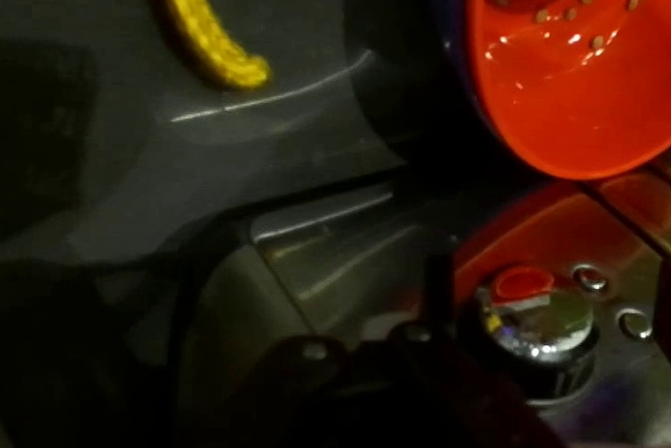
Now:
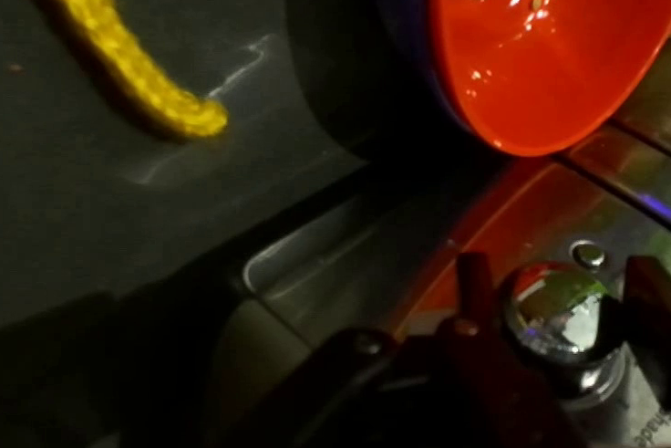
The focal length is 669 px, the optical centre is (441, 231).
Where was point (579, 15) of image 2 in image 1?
[639, 60]
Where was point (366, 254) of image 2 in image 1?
[372, 232]
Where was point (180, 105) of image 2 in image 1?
[228, 54]
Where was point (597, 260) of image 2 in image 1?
[597, 285]
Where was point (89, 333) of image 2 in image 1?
[107, 255]
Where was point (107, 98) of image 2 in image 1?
[164, 35]
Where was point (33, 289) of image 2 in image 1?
[64, 197]
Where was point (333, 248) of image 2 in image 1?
[342, 221]
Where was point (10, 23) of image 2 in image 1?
out of view
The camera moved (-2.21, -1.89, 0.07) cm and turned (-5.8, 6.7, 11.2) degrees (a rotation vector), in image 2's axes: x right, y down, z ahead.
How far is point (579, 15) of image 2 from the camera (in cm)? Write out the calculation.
Same point in image 1: (639, 60)
Lens distortion: small
Corrected for the turn = (639, 60) rotated by (5.8, -6.7, -11.2) degrees = (519, -37)
Disparity in x = 519 − 579 = -60 px
Pixels from centre = 519 − 441 = 78 px
Depth = (focal length × move right − pixels from centre × move ahead) ÷ disparity = (669 × (-2.21) − 78 × 0.07) ÷ (-60) = (-1478.49 − 5.46) ÷ (-60) = -1483.95 ÷ (-60) = 24.7 cm
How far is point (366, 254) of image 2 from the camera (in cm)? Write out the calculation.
Same point in image 1: (372, 232)
Lens distortion: small
Corrected for the turn = (372, 232) rotated by (5.8, -6.7, -11.2) degrees = (286, 185)
Disparity in x = 286 − 366 = -80 px
Pixels from centre = 286 − 441 = -155 px
Depth = (focal length × move right − pixels from centre × move ahead) ÷ disparity = (669 × (-2.21) − (-155) × 0.07) ÷ (-80) = (-1478.49 − (-10.85)) ÷ (-80) = -1467.64 ÷ (-80) = 18.3 cm
